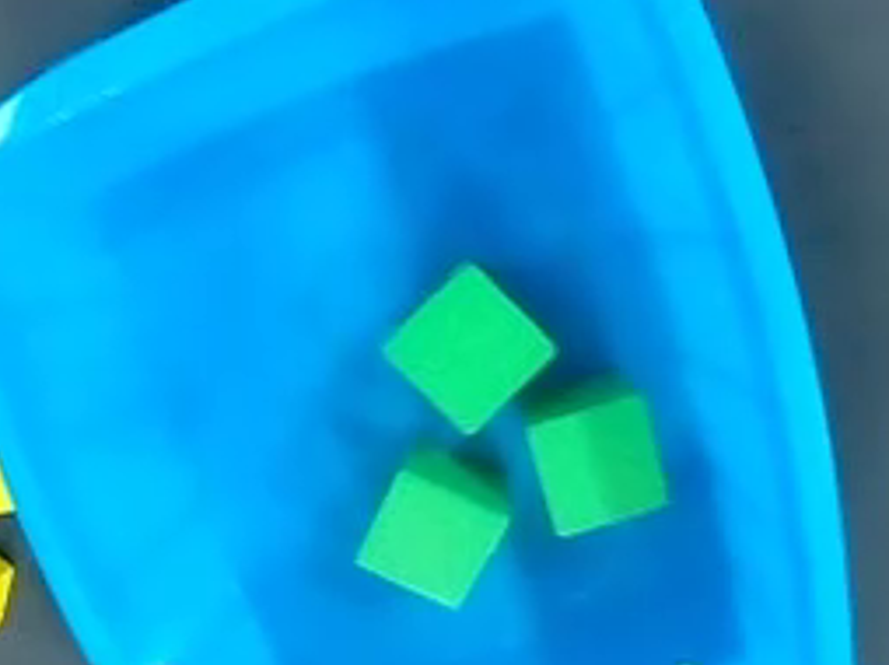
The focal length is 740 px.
Measured across, the green cube near (467, 348) comes to 1 in.
The green cube near (467, 348) sits 7 in from the camera.
